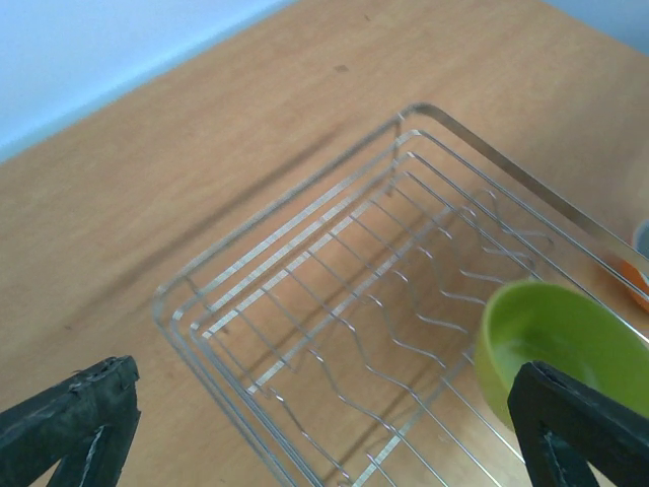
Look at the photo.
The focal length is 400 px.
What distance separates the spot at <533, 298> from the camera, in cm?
28.1 centimeters

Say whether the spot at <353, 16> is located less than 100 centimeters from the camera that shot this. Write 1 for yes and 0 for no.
1

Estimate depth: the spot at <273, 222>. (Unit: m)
0.433 meters

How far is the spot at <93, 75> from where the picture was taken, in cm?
49.9 centimeters

